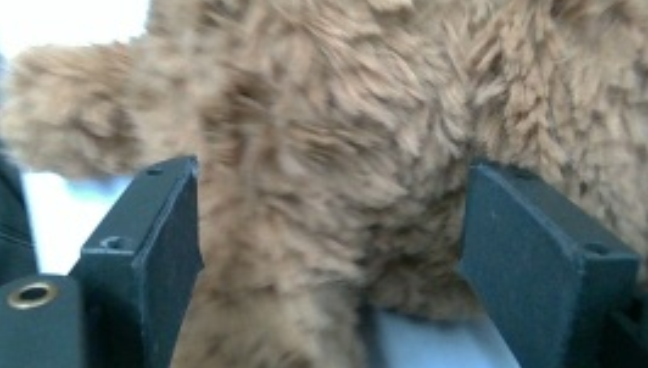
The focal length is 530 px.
Along the camera's viewing axis, the furry leg at column 325, row 230 is 13 cm out.
Between the point at column 366, row 28 and the point at column 232, row 142, the one lying at greater depth is the point at column 232, row 142.
The camera depth at the point at column 520, row 266 is 9 cm.
